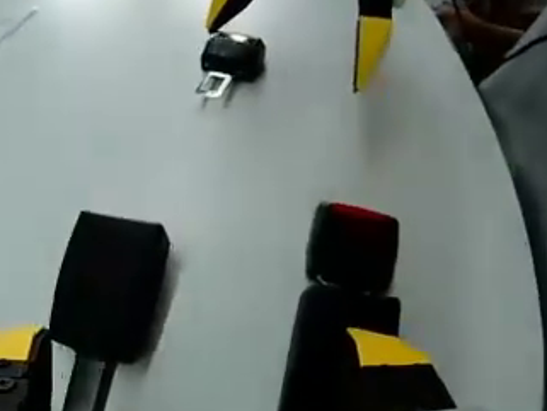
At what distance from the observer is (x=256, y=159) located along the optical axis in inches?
9.91

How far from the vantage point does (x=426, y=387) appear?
0.261ft

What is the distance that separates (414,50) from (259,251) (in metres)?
0.318

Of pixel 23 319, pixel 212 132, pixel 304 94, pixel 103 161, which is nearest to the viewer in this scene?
pixel 23 319

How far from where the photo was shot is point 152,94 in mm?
279

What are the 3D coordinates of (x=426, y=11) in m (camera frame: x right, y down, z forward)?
(0.254, -0.281, 0.465)

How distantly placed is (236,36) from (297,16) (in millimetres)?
131

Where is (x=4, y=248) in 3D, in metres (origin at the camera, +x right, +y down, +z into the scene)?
(-0.168, 0.033, 0.183)

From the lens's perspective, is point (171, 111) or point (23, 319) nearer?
point (23, 319)

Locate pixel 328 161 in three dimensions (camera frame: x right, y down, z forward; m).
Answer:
(0.040, -0.031, 0.260)

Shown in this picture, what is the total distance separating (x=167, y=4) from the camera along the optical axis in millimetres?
379

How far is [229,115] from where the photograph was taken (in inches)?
10.79

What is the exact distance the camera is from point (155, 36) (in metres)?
0.333

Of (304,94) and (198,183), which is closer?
(198,183)

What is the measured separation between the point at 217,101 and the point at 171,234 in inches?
4.95

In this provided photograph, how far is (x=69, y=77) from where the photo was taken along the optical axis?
0.927 ft

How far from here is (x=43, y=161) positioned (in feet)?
0.740

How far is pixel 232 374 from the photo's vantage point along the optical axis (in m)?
0.171

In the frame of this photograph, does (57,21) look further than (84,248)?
Yes

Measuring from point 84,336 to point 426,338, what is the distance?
0.613 ft

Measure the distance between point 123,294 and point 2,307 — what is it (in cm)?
8.7

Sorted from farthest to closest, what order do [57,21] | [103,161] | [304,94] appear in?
1. [57,21]
2. [304,94]
3. [103,161]

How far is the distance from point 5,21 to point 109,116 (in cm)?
30.3
